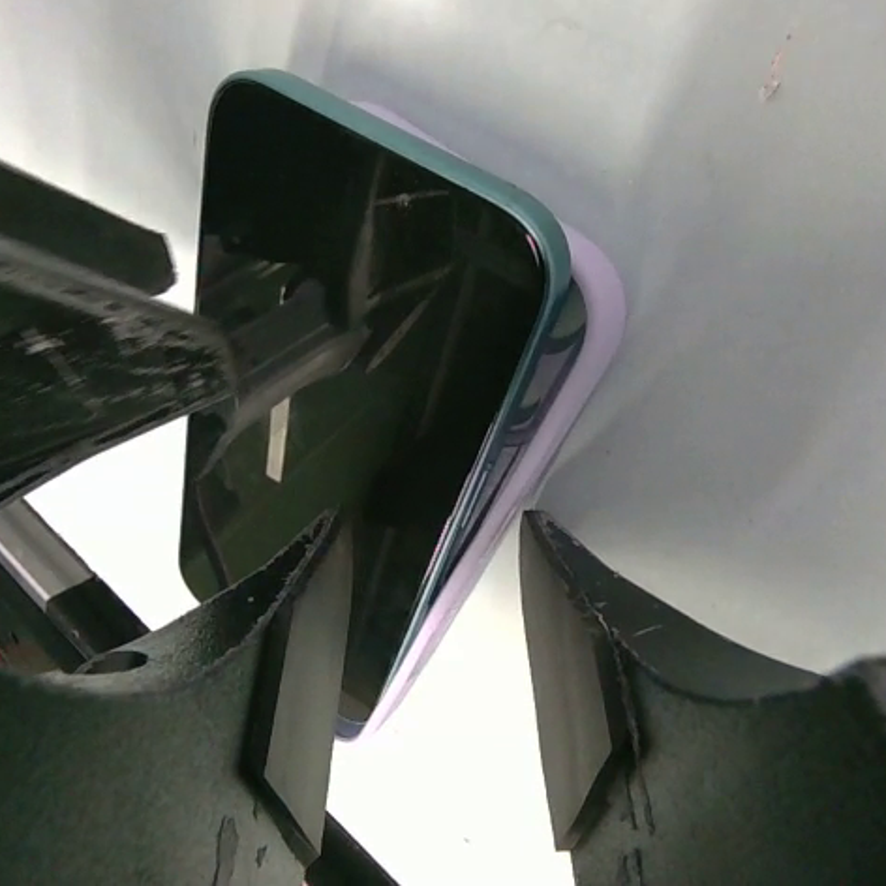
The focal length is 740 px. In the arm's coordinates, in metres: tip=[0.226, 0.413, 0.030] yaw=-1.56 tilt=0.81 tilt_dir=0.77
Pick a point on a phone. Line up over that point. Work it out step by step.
Phone: at (323, 196)
Spot straight below the gripper: (436, 523)
Gap right in the picture ≈ -0.013 m
Gap up in the picture ≈ 0.063 m
Picture right, in the arm's axes = (cos(yaw), sin(yaw)) = (cos(-1.56), sin(-1.56)) = (0.011, -1.000)
Picture up, in the arm's axes = (-sin(yaw), cos(yaw)) = (1.000, 0.011)
Move = gap right × picture right + gap up × picture up = -0.013 × (0.011, -1.000) + 0.063 × (1.000, 0.011) = (0.063, 0.014) m
Target = tip + move = (0.226, 0.413) + (0.063, 0.014) = (0.289, 0.427) m
Distance to move = √(0.063² + 0.014²) = 0.065 m
Already lined up (within 0.02 m)? 0.065 ≥ 0.02, so no
